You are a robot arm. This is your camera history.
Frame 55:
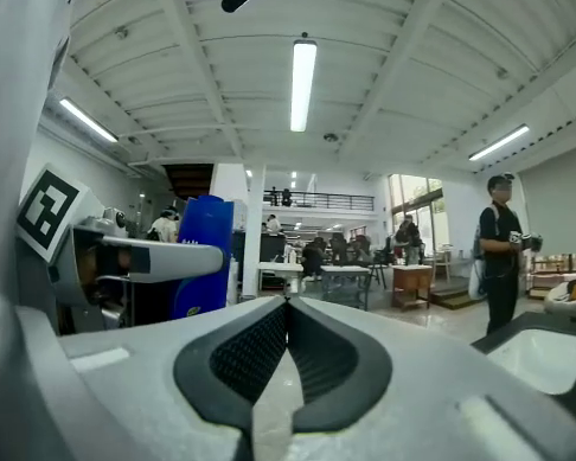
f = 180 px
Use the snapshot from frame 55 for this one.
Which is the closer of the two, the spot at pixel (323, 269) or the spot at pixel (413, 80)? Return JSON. {"value": "spot at pixel (413, 80)"}
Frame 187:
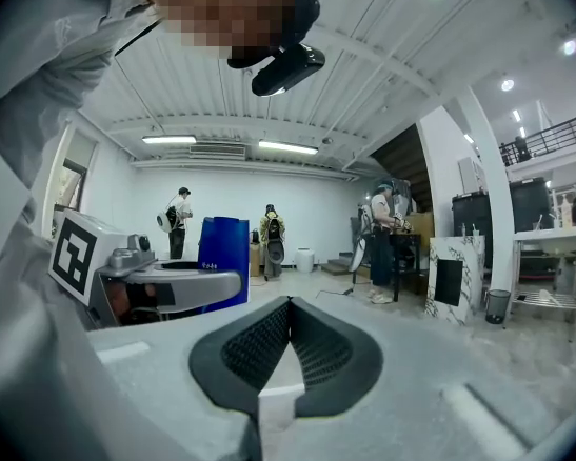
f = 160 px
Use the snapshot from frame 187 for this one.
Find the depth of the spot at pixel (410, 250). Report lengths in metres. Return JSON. {"value_m": 2.28}
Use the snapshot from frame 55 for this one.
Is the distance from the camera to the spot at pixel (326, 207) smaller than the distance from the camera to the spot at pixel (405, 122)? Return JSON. {"value": false}
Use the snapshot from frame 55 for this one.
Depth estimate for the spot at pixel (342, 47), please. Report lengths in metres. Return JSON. {"value_m": 1.10}
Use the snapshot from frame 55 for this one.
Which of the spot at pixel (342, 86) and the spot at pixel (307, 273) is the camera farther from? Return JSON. {"value": "spot at pixel (307, 273)"}
